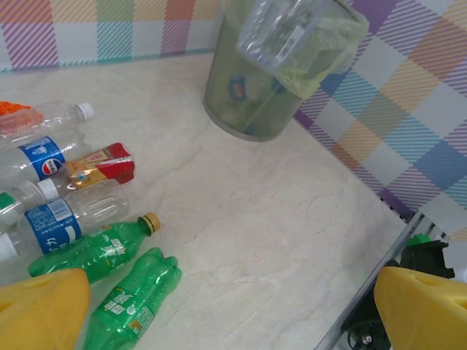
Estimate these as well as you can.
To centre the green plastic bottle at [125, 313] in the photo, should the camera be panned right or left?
left

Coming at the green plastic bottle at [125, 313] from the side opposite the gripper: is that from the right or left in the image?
left

